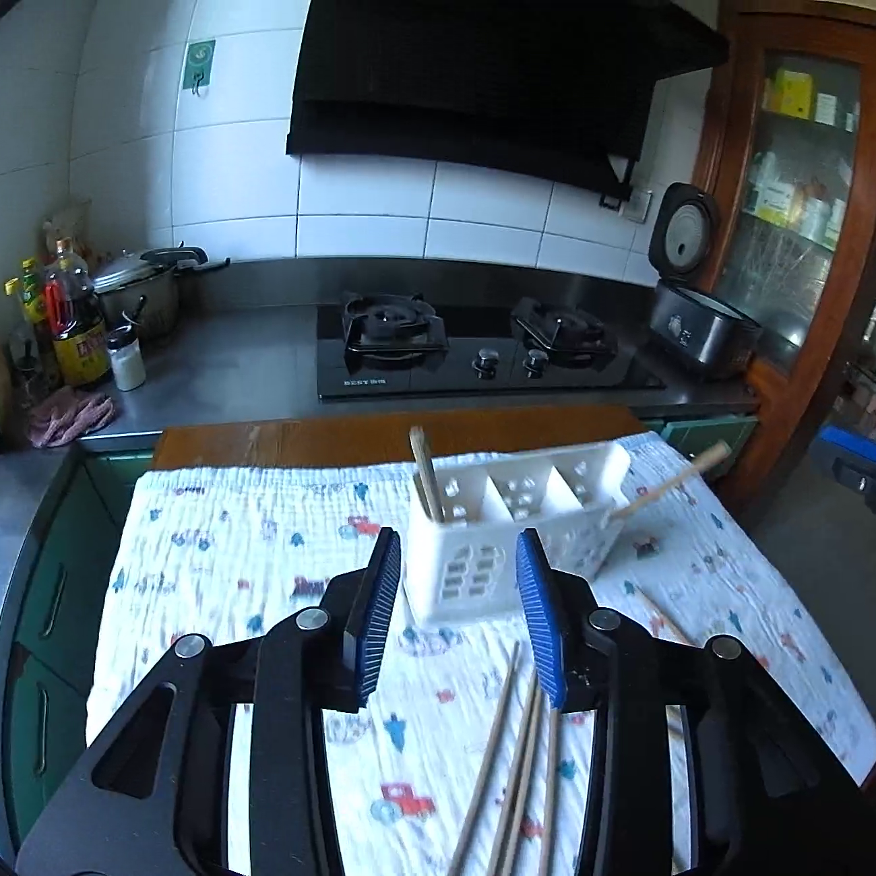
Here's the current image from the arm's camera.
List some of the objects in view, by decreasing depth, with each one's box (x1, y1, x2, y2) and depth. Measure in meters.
1. black rice cooker: [648, 183, 762, 380]; 0.894 m
2. black gas stove: [317, 296, 664, 400]; 0.781 m
3. glass seasoning jar: [106, 323, 146, 392]; 0.532 m
4. white plastic basket: [405, 442, 630, 625]; 0.296 m

